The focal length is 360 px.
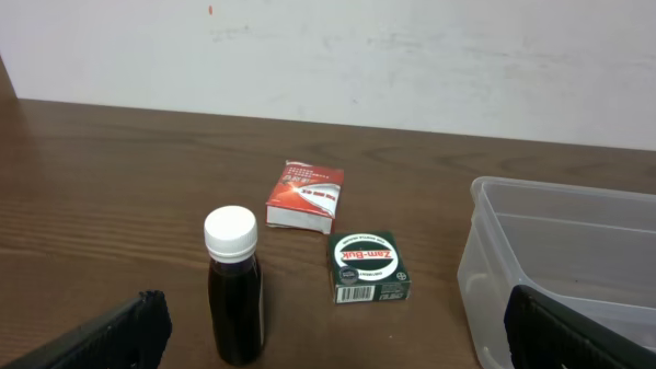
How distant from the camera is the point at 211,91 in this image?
0.60m

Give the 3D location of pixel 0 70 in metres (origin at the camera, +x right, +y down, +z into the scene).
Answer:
(-0.550, -0.192, 0.592)

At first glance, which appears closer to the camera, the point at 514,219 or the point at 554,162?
the point at 514,219

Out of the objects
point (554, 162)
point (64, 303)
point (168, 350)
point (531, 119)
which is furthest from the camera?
point (531, 119)

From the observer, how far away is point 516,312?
90 millimetres

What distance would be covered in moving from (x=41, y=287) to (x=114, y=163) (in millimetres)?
209

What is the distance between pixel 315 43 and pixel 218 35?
6.02 inches

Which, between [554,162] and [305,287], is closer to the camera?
[305,287]

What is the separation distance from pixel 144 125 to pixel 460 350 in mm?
538

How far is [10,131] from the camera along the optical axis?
0.51 metres

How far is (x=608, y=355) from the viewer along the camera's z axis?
61 millimetres

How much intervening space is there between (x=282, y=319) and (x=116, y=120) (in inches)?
18.52

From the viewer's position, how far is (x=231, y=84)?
0.59m

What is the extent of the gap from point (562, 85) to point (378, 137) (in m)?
0.30

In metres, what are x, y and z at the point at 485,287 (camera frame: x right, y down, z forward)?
(0.124, 0.081, 0.278)

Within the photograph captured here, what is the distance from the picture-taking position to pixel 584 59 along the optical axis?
21.14 inches

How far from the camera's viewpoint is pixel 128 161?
46.8cm

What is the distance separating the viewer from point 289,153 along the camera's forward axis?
517 millimetres

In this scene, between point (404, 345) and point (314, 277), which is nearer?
point (404, 345)

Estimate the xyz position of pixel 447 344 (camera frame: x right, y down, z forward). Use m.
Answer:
(0.092, 0.123, 0.272)

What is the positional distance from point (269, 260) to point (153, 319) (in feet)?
0.81

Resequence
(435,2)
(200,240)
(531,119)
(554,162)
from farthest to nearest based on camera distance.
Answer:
1. (531,119)
2. (554,162)
3. (435,2)
4. (200,240)

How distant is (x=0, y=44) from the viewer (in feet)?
1.89
